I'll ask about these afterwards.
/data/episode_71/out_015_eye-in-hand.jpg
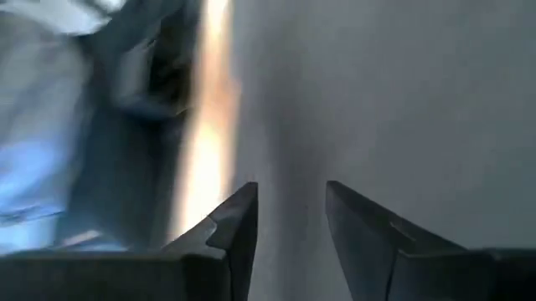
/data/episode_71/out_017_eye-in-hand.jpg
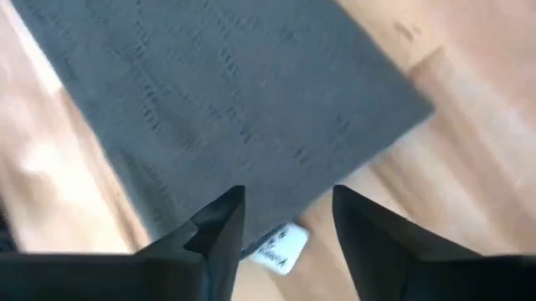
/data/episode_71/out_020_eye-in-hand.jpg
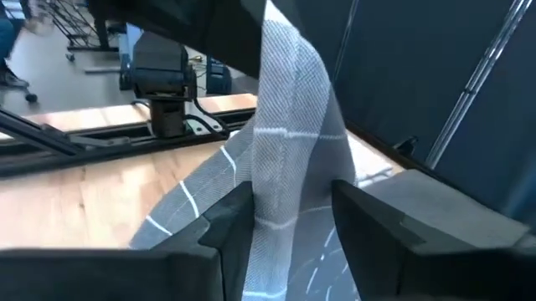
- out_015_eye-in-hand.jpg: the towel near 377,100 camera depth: 6.2 inches.
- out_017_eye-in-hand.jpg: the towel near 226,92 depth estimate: 7.5 inches.
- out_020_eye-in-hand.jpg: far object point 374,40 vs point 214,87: Point 214,87.
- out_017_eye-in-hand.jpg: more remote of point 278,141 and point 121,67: Point 121,67.
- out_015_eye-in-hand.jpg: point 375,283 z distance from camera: 2.7 inches.
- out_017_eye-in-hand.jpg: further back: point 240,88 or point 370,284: Point 240,88.
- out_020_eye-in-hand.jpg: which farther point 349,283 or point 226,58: Point 349,283.
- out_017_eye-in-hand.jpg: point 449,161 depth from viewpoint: 6.3 inches.
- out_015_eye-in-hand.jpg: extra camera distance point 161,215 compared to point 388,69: 2.9 inches.
